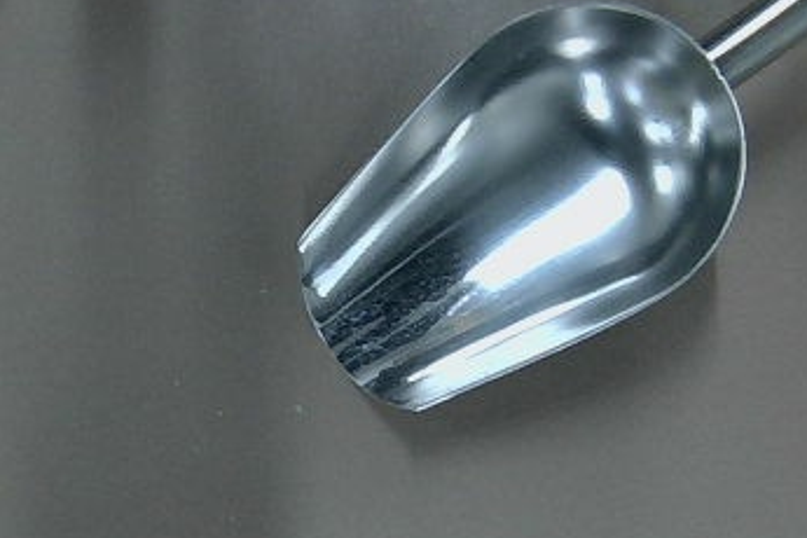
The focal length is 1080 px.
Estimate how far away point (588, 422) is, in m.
0.364
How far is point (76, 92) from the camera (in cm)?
38.4
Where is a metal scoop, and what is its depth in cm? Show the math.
Position in the image: (560, 185)
Opposite edges: (607, 5), (722, 235)
Size in pixels = √((722 - 607)² + (235 - 5)²) = 257 px
True size ≈ 7.8 cm
Distance = focal length · true size / size in pixels = 1080 · 7.8 / 257 = 32.8 cm
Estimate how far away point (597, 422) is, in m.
0.364
